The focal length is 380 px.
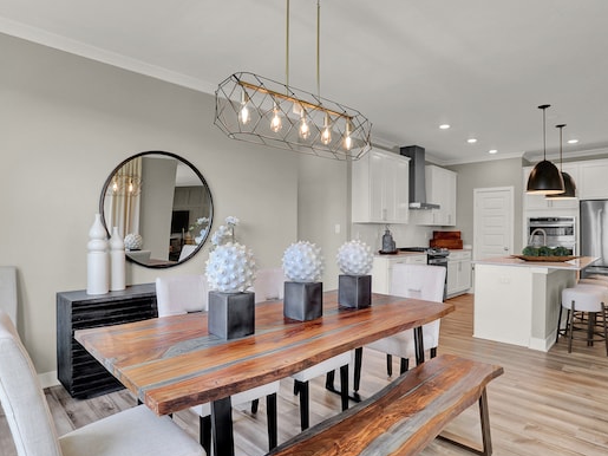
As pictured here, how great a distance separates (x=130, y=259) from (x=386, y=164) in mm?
3964

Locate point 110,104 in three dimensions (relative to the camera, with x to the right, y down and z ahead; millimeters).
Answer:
(-1627, -1034, 3139)

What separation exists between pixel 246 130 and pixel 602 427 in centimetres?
386

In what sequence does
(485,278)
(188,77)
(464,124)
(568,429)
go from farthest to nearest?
(464,124) → (485,278) → (188,77) → (568,429)

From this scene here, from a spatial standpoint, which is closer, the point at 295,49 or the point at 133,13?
the point at 133,13

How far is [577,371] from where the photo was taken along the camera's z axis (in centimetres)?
333

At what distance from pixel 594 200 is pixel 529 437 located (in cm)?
539

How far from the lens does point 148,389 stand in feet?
3.39

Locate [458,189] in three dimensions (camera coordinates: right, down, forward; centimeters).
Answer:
(310, -77, 773)

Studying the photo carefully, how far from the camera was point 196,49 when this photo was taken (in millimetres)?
3065

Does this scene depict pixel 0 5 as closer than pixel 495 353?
Yes

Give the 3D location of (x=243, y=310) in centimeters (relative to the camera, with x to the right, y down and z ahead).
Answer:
(-25, 34, 157)

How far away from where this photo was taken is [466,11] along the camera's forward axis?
8.47 ft

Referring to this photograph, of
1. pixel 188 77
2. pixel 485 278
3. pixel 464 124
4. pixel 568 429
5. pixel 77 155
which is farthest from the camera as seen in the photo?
pixel 464 124

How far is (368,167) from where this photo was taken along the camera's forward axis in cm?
546

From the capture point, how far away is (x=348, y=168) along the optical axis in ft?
18.3

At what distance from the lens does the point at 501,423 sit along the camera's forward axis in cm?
241

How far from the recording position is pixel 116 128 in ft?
10.4

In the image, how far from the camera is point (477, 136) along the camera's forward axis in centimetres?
583

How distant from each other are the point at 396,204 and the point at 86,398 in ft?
15.8

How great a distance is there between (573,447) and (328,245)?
3610mm

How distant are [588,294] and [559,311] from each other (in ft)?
2.12
